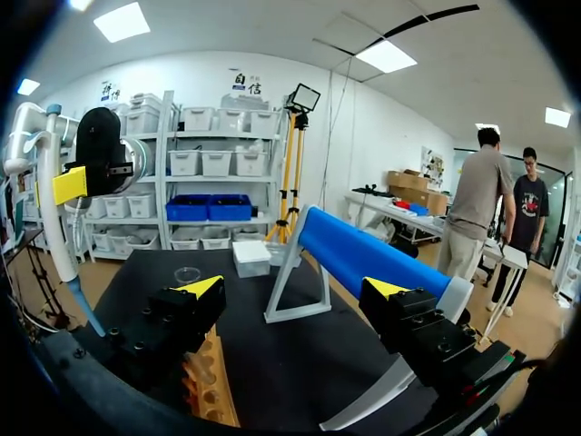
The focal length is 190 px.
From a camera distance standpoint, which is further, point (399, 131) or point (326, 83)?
point (399, 131)

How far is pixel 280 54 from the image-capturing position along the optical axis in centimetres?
190.6

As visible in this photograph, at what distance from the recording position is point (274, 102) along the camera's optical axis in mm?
2141

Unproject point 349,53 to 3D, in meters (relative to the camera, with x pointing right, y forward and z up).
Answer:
(0.691, 1.695, 1.990)

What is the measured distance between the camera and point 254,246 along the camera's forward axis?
2.038 feet

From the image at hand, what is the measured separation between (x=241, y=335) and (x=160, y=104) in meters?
2.21

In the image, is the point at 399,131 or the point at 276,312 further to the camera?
the point at 399,131

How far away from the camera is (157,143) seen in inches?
53.38

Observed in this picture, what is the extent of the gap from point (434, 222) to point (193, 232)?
249.0 cm

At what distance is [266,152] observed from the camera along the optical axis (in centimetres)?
216.5

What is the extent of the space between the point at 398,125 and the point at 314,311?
145.41 inches

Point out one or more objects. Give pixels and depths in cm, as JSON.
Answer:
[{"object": "blue-barred stand", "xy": [363, 259], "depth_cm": 19.8}]

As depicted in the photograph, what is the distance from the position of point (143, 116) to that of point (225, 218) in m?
1.34

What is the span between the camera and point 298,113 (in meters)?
1.72

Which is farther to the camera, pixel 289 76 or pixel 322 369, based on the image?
pixel 289 76

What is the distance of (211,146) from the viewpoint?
190.5 centimetres

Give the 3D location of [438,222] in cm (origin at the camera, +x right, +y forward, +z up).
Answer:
(127.3, 133.7, -9.0)

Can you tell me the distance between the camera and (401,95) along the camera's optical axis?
2589mm
